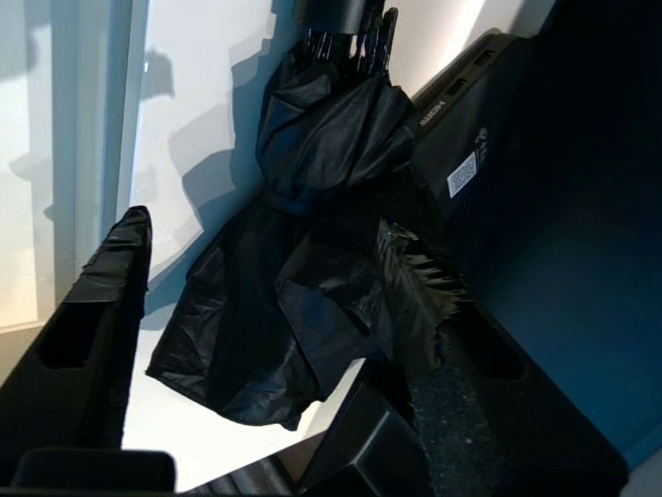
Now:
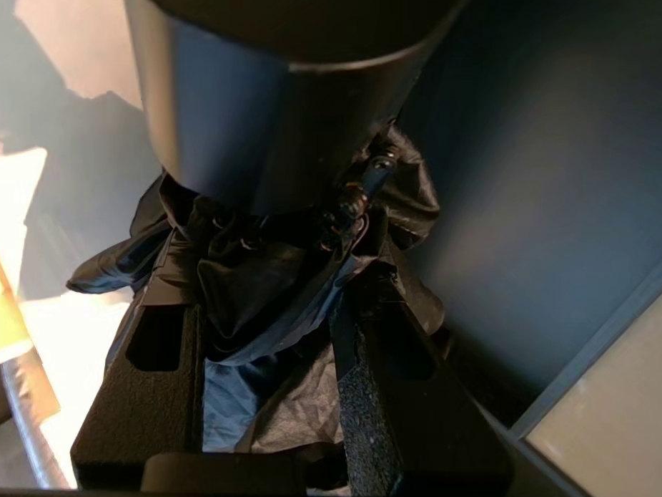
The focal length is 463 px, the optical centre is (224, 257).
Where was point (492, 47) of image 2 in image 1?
[553, 190]
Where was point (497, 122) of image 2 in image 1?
[548, 254]
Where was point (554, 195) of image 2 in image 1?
[595, 331]
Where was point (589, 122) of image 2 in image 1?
[637, 273]
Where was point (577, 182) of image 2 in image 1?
[619, 324]
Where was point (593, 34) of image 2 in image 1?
[649, 200]
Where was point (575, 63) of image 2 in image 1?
[630, 221]
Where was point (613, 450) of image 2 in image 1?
out of view
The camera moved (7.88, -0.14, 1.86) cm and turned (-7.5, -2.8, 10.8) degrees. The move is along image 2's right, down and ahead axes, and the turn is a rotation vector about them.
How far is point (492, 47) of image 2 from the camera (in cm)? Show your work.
In image 1: (553, 190)
Lens distortion: small
With the camera's turn undone = (553, 190) rotated by (7.5, 2.8, -10.8) degrees = (576, 55)
Shift in x = 576 - 492 = 84 px
Pixels from centre = 576 - 224 = 352 px
Depth = (focal length · move right - pixels from centre · move ahead) / shift = (463 · 7.88 - 352 · 1.86) / 84 = (3648.44 - 654.72) / 84 = 2993.72 / 84 = 35.6 cm
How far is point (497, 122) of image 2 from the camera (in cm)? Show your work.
In image 1: (548, 254)
Lens distortion: small
With the camera's turn undone = (548, 254) rotated by (7.5, 2.8, -10.8) degrees = (577, 125)
Shift in x = 577 - 497 = 80 px
Pixels from centre = 577 - 224 = 353 px
Depth = (focal length · move right - pixels from centre · move ahead) / shift = (463 · 7.88 - 353 · 1.86) / 80 = (3648.44 - 656.58) / 80 = 2991.86 / 80 = 37.4 cm
